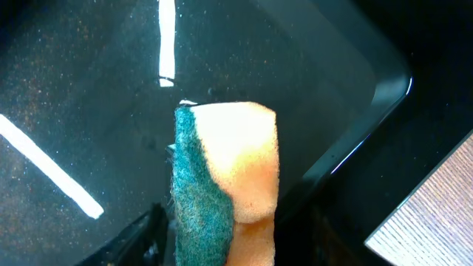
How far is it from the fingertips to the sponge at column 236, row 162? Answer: Approximately 1.1 inches.
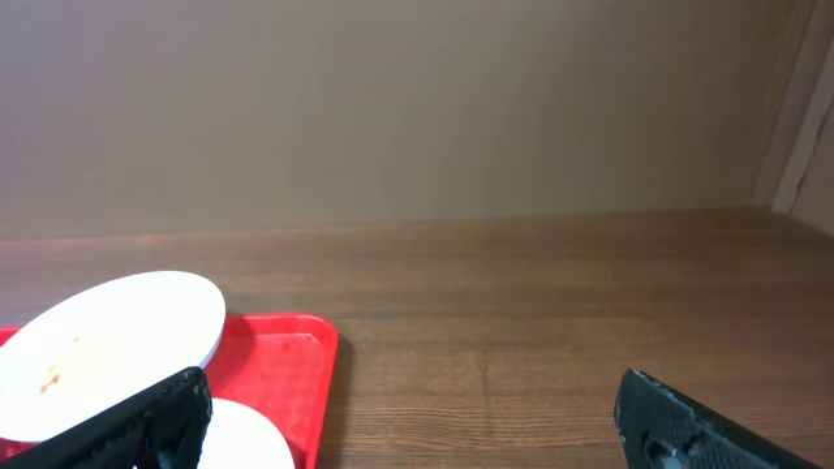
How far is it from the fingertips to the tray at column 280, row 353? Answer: Approximately 12.3 inches.
